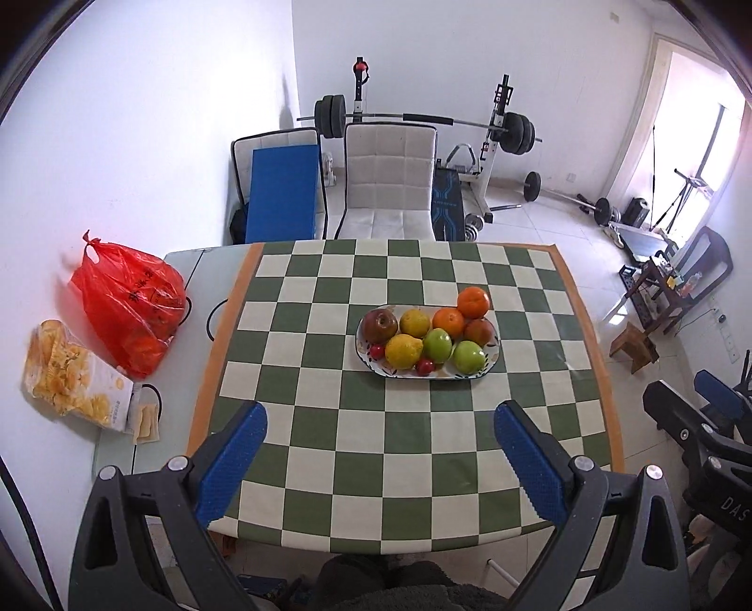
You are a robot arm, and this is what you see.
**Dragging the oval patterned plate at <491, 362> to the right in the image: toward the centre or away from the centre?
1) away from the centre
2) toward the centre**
1) away from the centre

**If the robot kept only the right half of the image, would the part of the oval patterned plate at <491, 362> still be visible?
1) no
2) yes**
2) yes

